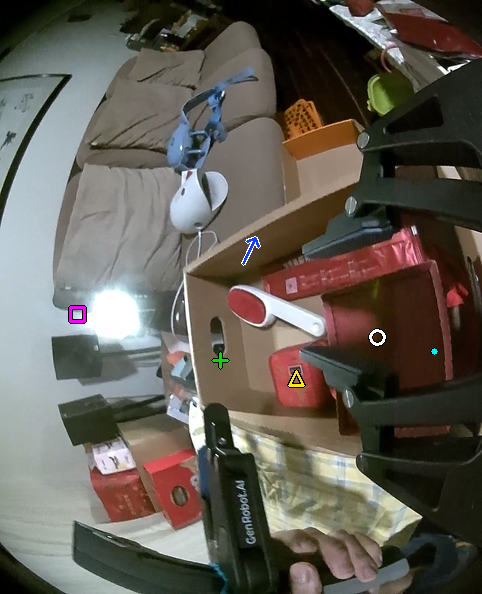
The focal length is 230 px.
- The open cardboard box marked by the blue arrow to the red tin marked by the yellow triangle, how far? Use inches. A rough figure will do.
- 7in
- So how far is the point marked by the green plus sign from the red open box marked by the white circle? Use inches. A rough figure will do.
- 11in
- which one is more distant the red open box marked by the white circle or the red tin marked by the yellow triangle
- The red tin
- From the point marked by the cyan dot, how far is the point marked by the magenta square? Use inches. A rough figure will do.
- 47in
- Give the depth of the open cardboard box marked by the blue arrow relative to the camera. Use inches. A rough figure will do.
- 10in
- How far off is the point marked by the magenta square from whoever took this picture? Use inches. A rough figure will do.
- 35in
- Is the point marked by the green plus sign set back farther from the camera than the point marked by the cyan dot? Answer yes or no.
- Yes
